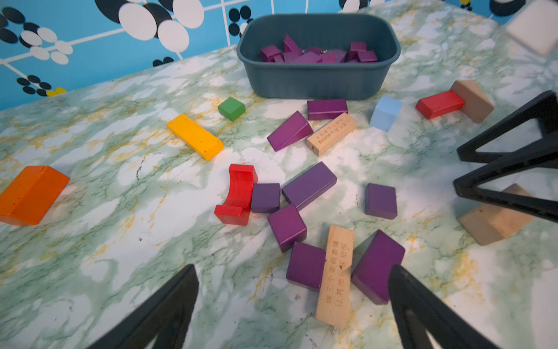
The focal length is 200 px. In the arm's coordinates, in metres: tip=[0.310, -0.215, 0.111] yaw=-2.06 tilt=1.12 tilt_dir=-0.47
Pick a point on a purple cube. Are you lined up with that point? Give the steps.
Purple cube: at (305, 272)
Going straight down, the gripper lands at: (292, 296)
Gap right in the picture ~ 0.012 m
Gap up in the picture ~ 0.014 m
Picture right, in the arm's axes = (cos(yaw), sin(yaw)) = (cos(-2.06), sin(-2.06)) = (-0.470, -0.883)
Picture up, in the arm's axes = (-sin(yaw), cos(yaw)) = (0.883, -0.470)
Move = gap right * picture right + gap up * picture up = 0.012 * (-0.470, -0.883) + 0.014 * (0.883, -0.470) = (0.007, -0.017) m
New position = tip + move = (0.310, -0.215) + (0.007, -0.017) = (0.317, -0.232) m
Length of the move = sqrt(0.007**2 + (-0.017)**2) = 0.018 m
Lined up (within 0.02 m)? 0.018 < 0.02, so yes
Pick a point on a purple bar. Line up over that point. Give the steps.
Purple bar: at (312, 183)
Going straight down, the gripper lands at: (292, 296)
Gap right in the picture ~ 0.026 m
Gap up in the picture ~ 0.103 m
Picture right, in the arm's axes = (cos(yaw), sin(yaw)) = (cos(-2.06), sin(-2.06)) = (-0.470, -0.883)
Picture up, in the arm's axes = (-sin(yaw), cos(yaw)) = (0.883, -0.470)
Move = gap right * picture right + gap up * picture up = 0.026 * (-0.470, -0.883) + 0.103 * (0.883, -0.470) = (0.079, -0.071) m
New position = tip + move = (0.310, -0.215) + (0.079, -0.071) = (0.389, -0.286) m
Length of the move = sqrt(0.079**2 + (-0.071)**2) = 0.106 m
Lined up before the move (within 0.02 m)? 0.106 >= 0.02, so no
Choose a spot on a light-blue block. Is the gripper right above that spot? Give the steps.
Light-blue block: at (386, 112)
Going straight down, the gripper lands at: (292, 296)
Gap right in the picture ~ 0.130 m
Gap up in the picture ~ 0.195 m
Picture right, in the arm's axes = (cos(yaw), sin(yaw)) = (cos(-2.06), sin(-2.06)) = (-0.470, -0.883)
Picture up, in the arm's axes = (-sin(yaw), cos(yaw)) = (0.883, -0.470)
Move = gap right * picture right + gap up * picture up = 0.130 * (-0.470, -0.883) + 0.195 * (0.883, -0.470) = (0.111, -0.206) m
New position = tip + move = (0.310, -0.215) + (0.111, -0.206) = (0.421, -0.421) m
Length of the move = sqrt(0.111**2 + (-0.206)**2) = 0.234 m
Lined up (within 0.02 m)? 0.234 >= 0.02, so no
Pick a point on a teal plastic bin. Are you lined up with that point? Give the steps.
Teal plastic bin: at (328, 32)
Going straight down, the gripper lands at: (292, 296)
Gap right in the picture ~ 0.074 m
Gap up in the picture ~ 0.396 m
Picture right, in the arm's axes = (cos(yaw), sin(yaw)) = (cos(-2.06), sin(-2.06)) = (-0.470, -0.883)
Picture up, in the arm's axes = (-sin(yaw), cos(yaw)) = (0.883, -0.470)
Move = gap right * picture right + gap up * picture up = 0.074 * (-0.470, -0.883) + 0.396 * (0.883, -0.470) = (0.315, -0.251) m
New position = tip + move = (0.310, -0.215) + (0.315, -0.251) = (0.625, -0.466) m
Length of the move = sqrt(0.315**2 + (-0.251)**2) = 0.403 m
Lined up (within 0.02 m)? 0.403 >= 0.02, so no
